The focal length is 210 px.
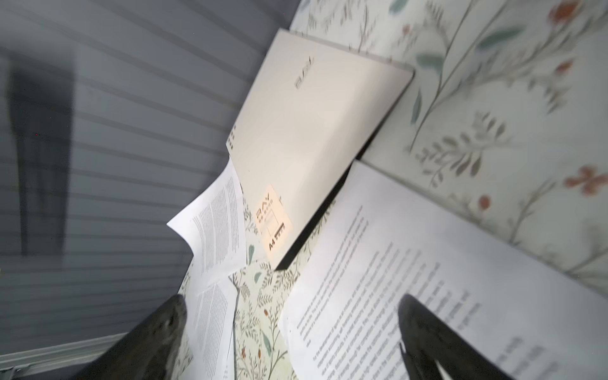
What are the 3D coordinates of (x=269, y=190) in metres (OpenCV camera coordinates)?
(-0.033, 0.007, 0.302)

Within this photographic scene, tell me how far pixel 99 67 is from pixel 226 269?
0.374 metres

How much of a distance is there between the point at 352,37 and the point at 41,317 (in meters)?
0.967

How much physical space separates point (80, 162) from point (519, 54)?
598 millimetres

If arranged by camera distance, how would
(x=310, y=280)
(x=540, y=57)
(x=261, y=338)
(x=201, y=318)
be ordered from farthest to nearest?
(x=201, y=318) > (x=261, y=338) > (x=310, y=280) > (x=540, y=57)

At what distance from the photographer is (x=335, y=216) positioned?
0.219m

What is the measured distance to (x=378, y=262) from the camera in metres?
0.175

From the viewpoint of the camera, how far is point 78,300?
0.600 meters

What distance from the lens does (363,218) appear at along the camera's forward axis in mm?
193

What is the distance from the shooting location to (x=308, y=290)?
0.758 feet

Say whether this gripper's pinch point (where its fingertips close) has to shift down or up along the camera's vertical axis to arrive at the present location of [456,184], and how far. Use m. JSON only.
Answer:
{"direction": "up", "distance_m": 0.051}

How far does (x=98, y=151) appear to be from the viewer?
40.0 centimetres

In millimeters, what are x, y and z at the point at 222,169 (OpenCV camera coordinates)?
(-174, -35, 531)

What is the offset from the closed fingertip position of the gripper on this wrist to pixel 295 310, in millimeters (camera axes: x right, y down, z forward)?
(4, 82, 146)

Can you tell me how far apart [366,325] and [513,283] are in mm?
101

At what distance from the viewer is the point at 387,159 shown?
18.5cm

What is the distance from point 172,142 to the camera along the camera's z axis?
445 millimetres

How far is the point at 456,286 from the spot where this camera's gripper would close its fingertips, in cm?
11.1

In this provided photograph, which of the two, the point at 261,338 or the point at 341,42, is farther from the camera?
the point at 261,338

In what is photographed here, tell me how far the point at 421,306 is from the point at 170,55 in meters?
0.453

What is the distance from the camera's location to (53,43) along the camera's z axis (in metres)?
0.298

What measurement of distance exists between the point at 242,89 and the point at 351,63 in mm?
270

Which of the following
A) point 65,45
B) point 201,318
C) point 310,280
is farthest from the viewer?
point 201,318

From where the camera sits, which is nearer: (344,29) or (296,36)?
(344,29)

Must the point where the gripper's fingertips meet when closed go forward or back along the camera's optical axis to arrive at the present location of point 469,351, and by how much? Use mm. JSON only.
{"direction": "back", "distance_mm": 31}

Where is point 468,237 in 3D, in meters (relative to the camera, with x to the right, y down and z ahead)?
(0.109, 0.030, 0.132)

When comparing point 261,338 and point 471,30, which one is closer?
point 471,30
